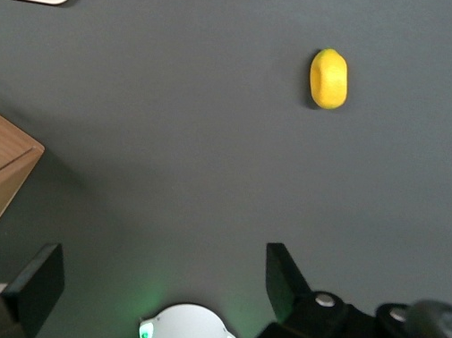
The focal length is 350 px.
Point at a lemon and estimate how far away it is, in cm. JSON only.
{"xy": [328, 72], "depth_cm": 47.0}
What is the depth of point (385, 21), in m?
0.491
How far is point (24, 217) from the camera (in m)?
0.608
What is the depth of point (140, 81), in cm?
53.1
